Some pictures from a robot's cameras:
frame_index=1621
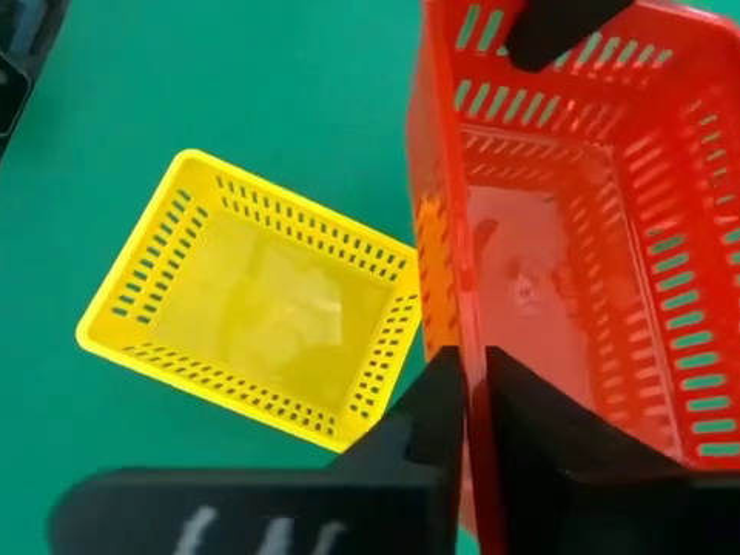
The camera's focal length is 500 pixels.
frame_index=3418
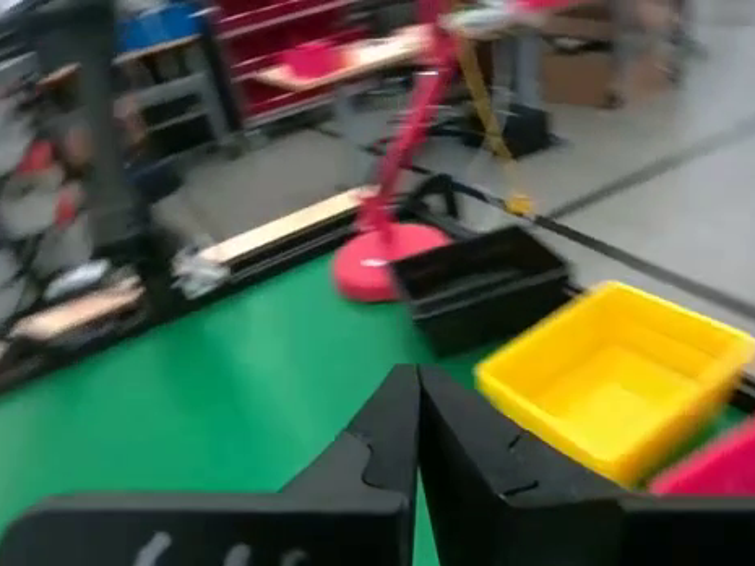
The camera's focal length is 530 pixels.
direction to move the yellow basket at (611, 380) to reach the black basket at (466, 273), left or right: left
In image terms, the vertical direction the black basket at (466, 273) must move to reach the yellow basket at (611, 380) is down.
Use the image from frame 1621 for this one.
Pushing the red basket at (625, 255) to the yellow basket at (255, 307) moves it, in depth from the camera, farther
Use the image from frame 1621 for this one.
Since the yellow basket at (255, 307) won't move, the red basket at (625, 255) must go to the left in the image to meet it.
